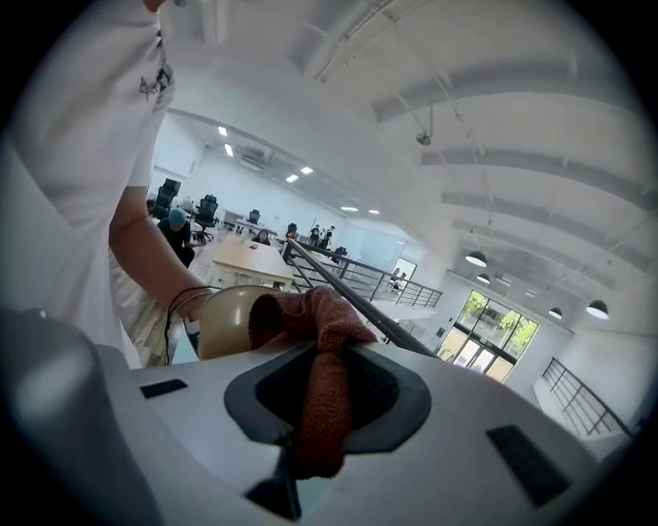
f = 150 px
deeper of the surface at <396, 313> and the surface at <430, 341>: The surface at <430, 341>.
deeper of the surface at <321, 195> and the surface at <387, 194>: The surface at <321, 195>.
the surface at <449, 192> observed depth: 3.49 m.
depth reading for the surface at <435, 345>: 5.82 m.
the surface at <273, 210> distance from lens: 6.53 m.
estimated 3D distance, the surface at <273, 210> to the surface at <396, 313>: 6.41 m.
